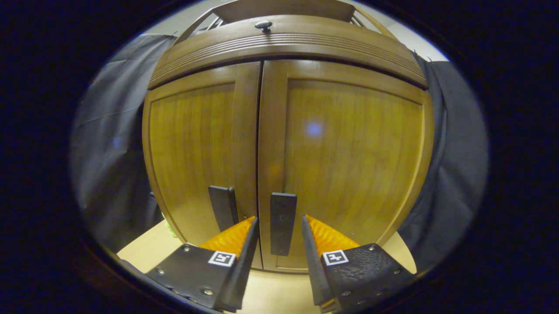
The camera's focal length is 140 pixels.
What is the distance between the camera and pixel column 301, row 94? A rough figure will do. 13 centimeters
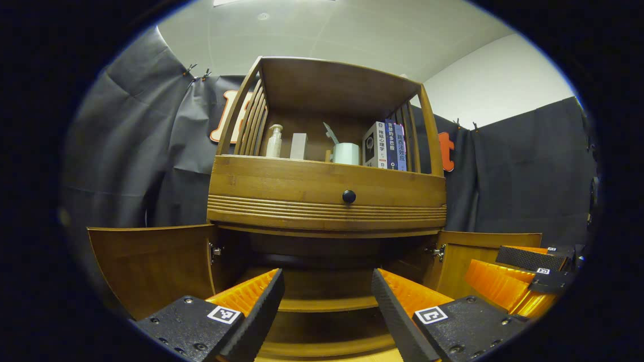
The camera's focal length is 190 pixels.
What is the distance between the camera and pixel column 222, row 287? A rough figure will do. 29 centimeters
